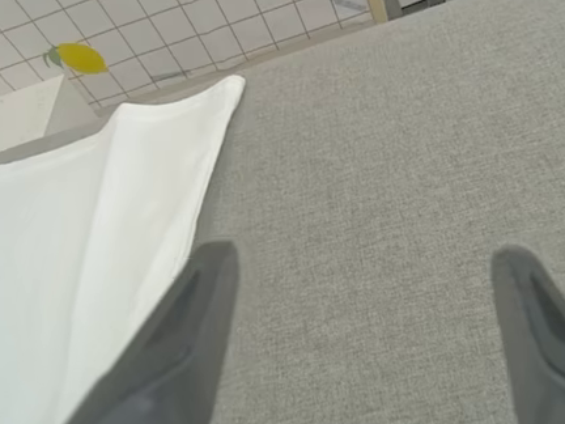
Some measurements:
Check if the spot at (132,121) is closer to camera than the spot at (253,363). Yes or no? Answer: no
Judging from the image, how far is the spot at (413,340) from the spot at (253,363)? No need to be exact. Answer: 6 centimetres
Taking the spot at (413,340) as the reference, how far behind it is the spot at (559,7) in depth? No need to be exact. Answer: 10 centimetres
